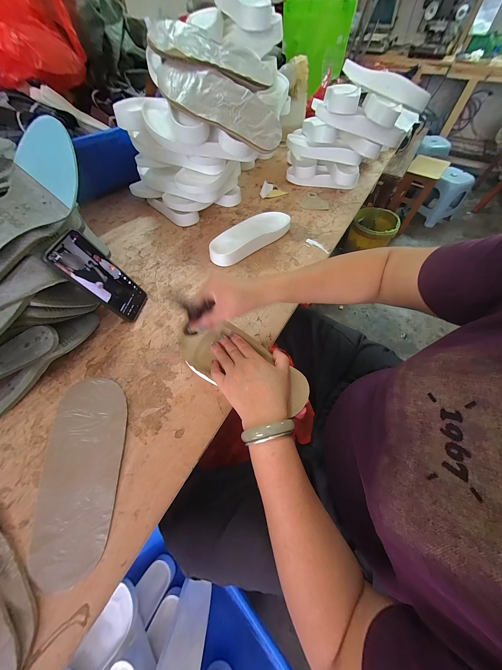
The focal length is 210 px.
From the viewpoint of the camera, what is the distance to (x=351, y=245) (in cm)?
141.3

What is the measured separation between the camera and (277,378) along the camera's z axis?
302 mm

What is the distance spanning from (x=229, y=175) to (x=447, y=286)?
2.097 ft

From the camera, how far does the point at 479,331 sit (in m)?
0.201

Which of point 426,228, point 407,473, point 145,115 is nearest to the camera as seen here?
point 407,473

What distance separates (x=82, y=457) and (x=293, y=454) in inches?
11.70

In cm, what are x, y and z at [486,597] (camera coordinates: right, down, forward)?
(13.5, 15.0, 12.3)

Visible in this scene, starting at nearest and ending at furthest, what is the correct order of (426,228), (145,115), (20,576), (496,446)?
(496,446), (20,576), (145,115), (426,228)

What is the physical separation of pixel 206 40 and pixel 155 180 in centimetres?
28.4

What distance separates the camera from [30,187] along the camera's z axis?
31.3 centimetres

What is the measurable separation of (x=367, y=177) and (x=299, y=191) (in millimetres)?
270

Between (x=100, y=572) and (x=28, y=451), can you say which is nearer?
(x=100, y=572)

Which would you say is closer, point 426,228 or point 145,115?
point 145,115

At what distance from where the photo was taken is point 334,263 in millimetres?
359

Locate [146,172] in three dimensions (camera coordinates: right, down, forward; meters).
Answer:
(-0.283, -0.441, 0.584)

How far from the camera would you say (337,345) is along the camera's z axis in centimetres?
59.9

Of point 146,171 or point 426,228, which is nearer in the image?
point 146,171

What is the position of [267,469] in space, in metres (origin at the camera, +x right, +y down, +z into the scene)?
(0.019, 0.156, 0.250)

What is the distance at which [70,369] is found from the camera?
1.245 ft

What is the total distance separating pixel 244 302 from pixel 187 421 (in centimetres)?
20.4

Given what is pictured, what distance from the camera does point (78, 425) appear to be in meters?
0.329

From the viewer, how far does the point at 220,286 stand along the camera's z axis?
30.9 cm

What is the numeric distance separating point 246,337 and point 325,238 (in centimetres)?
39.5
